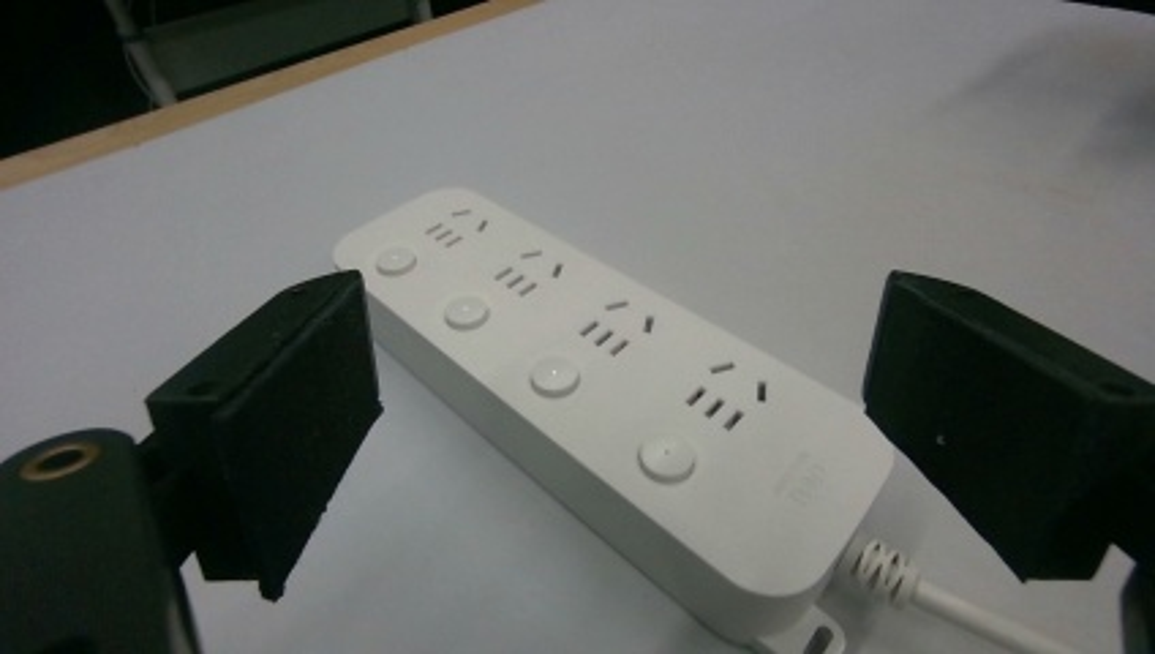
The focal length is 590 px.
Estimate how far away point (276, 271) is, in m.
0.27
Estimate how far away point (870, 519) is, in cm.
17.3
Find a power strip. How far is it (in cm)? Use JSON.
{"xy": [706, 456], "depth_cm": 15.5}
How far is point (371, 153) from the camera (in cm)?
34.9
